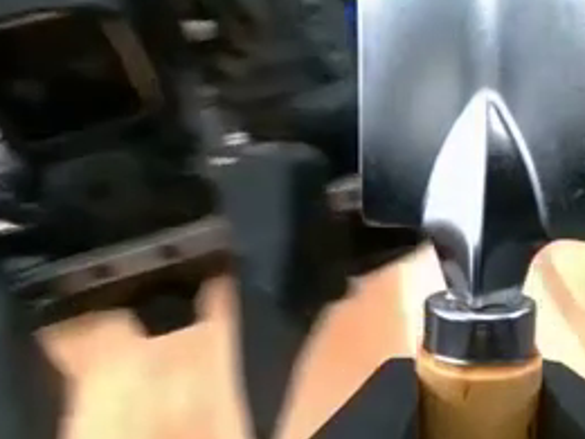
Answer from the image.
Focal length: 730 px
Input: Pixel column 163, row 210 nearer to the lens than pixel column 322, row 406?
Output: Yes.
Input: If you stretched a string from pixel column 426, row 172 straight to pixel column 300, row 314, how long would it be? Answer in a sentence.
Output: In the real scene, pixel column 426, row 172 and pixel column 300, row 314 are separated by 8 cm, point to point.
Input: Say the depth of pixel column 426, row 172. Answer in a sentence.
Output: The distance from the camera to pixel column 426, row 172 is 9 cm.
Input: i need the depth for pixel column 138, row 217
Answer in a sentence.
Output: Seen from the camera, pixel column 138, row 217 lies at a depth of 23 cm.
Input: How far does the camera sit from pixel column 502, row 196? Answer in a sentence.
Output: As far as I can tell, pixel column 502, row 196 is 9 cm from the camera.
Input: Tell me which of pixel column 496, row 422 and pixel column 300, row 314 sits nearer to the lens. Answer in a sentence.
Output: Between pixel column 496, row 422 and pixel column 300, row 314, the one closer to the camera is pixel column 496, row 422.
